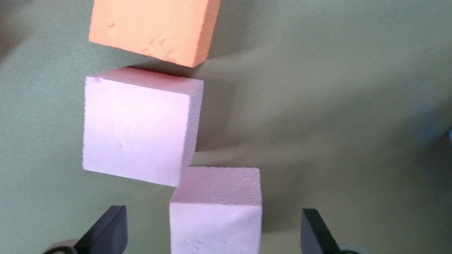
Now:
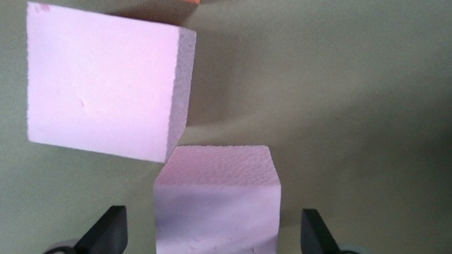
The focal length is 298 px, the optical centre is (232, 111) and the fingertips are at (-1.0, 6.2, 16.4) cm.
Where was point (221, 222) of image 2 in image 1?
[218, 230]
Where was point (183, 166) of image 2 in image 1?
[192, 186]
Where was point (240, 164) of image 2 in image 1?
[235, 186]
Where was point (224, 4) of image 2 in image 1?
[226, 59]
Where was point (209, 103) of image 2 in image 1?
[213, 134]
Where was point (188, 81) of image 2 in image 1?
[197, 120]
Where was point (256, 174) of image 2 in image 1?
[245, 195]
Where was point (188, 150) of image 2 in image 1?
[196, 171]
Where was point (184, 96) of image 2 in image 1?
[193, 134]
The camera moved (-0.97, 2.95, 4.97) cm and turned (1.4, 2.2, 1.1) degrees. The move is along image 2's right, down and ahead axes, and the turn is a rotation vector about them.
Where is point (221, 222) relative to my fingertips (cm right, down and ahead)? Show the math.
In image 1: (218, 230)
Lens distortion: small
Without the rotation = (218, 230) rotated by (-1.4, -2.2, -1.1) degrees = (209, 239)
Parallax in y = 239 - 222 = 17 px
Pixels from centre = 239 - 111 = 128 px
Depth = (focal length × move down - pixels from centre × move ahead) / parallax = (298 × 2.95 - 128 × 4.97) / 17 = (879.1 - 636.16) / 17 = 242.94 / 17 = 14.3 cm
Right of the camera = (x - centre x) × depth / focal length = (221 - 232) × 14.3 / 298 = -0.5 cm
Down from the camera = (y - centre y) × depth / focal length = (222 - 111) × 14.3 / 298 = 5.3 cm
From the fingertips = (right, down, depth) - fingertips = (-0.5, 5.3, 14.3) - (-1.0, 6.2, 16.4) = (0.5, -0.9, -2.1) cm
Is that point where the fingertips would close? maybe
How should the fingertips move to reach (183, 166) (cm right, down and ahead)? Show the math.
In image 1: (192, 186)
Lens distortion: small
Without the rotation = (192, 186) rotated by (-1.4, -2.2, -1.1) degrees = (182, 195)
Parallax in y = 195 - 166 = 29 px
Pixels from centre = 195 - 111 = 84 px
Depth = (focal length × move down - pixels from centre × move ahead) / parallax = (298 × 2.95 - 84 × 4.97) / 29 = (879.1 - 417.48) / 29 = 461.62 / 29 = 15.9 cm
Right of the camera = (x - centre x) × depth / focal length = (183 - 232) × 15.9 / 298 = -2.6 cm
Down from the camera = (y - centre y) × depth / focal length = (166 - 111) × 15.9 / 298 = 2.9 cm
From the fingertips = (right, down, depth) - fingertips = (-2.6, 2.9, 15.9) - (-1.0, 6.2, 16.4) = (-1.6, -3.3, -0.5) cm
Is that point where the fingertips would close? no
